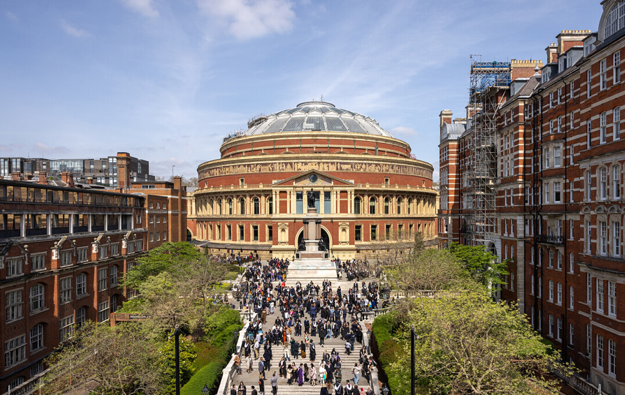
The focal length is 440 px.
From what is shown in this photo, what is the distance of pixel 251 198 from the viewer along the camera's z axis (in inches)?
2783

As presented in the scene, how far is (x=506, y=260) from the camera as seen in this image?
1522 inches

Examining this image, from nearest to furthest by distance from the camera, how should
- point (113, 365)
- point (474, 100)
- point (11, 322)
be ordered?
point (113, 365) < point (11, 322) < point (474, 100)

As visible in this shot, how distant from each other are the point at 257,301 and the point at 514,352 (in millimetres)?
22928

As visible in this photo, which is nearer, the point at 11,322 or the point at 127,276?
the point at 11,322

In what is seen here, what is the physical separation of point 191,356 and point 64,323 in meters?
15.7

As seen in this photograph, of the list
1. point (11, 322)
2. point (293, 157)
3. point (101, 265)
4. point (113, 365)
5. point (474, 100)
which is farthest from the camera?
point (293, 157)

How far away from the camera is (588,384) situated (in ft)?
76.7

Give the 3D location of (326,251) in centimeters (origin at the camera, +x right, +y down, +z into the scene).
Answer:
(170, 677, 5444)

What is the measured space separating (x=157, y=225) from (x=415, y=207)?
138 feet

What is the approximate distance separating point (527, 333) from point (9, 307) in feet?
105

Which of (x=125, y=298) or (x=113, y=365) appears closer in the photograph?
(x=113, y=365)

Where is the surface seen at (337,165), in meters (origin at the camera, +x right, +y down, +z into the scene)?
(3.92, -5.00, 67.81)

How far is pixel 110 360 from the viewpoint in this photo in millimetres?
22266

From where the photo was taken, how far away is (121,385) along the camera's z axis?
2120cm

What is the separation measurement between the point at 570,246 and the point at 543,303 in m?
5.98

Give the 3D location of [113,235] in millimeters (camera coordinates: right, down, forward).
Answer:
(-20351, 3892, 44688)

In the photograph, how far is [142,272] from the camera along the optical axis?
42031mm

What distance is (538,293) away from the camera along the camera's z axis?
3516 cm

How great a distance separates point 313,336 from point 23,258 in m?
21.1

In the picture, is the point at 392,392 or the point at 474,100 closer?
the point at 392,392

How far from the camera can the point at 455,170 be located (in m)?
57.4

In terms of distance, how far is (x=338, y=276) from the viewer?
4797 centimetres
